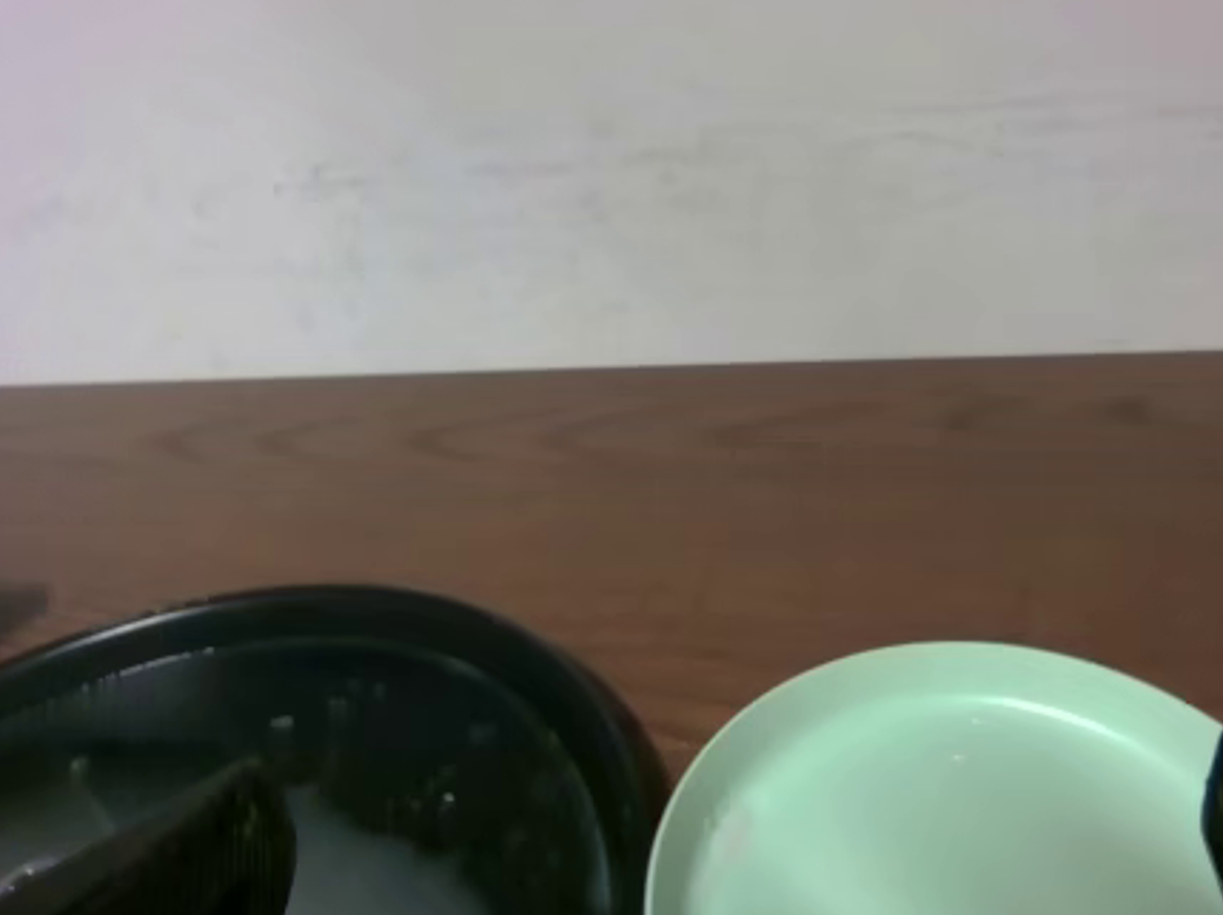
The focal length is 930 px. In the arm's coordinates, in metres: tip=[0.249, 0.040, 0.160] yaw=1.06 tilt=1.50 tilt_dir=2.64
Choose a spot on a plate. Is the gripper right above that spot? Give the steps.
Plate: at (930, 842)
Going straight down, the gripper lands: below the picture
Gap right in the picture ≈ 0.045 m
Gap up in the picture ≈ 0.128 m
Picture right, in the arm's axes = (cos(yaw), sin(yaw)) = (cos(1.06), sin(1.06)) = (0.489, 0.872)
Picture up, in the arm's axes = (-sin(yaw), cos(yaw)) = (-0.872, 0.489)
Move = gap right · picture right + gap up · picture up = 0.045 · (0.489, 0.872) + 0.128 · (-0.872, 0.489) = (-0.090, 0.102) m
Goal = tip + move = (0.249, 0.040) + (-0.090, 0.102) = (0.159, 0.142) m
Distance to move = √((-0.090)² + 0.102²) = 0.136 m
Lined up (within 0.02 m)? 0.136 ≥ 0.02, so no
